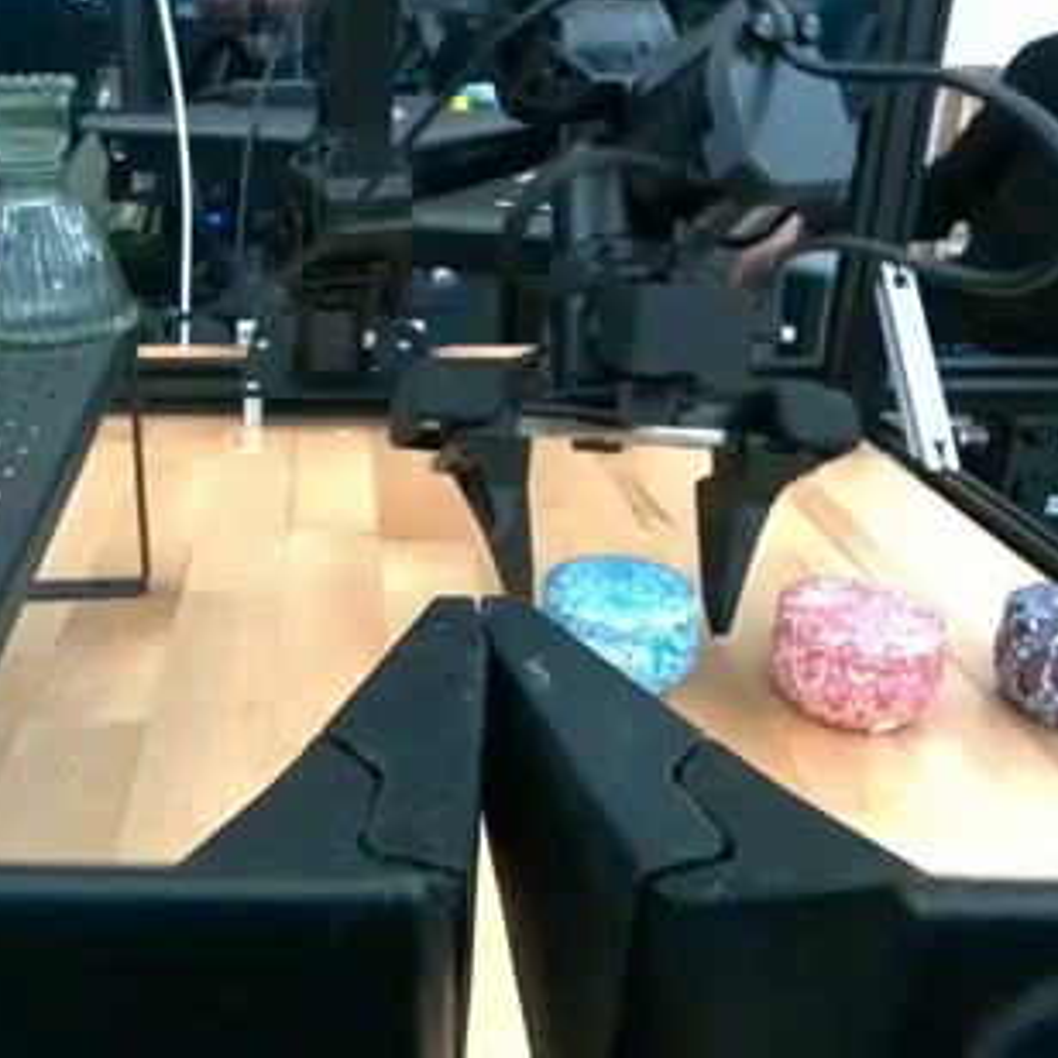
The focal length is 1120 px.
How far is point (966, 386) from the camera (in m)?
0.76
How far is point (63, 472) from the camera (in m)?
0.29
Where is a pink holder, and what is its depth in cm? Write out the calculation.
Pixel: (857, 633)
Edge pixels: (858, 582), (858, 729)
Size in the image = 729 − 582 = 147 px
Physical size ≈ 5.8 cm
Depth = focal length × physical size ÷ size in the image = 1120 × 5.8 ÷ 147 = 44.2 cm
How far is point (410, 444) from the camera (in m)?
0.47
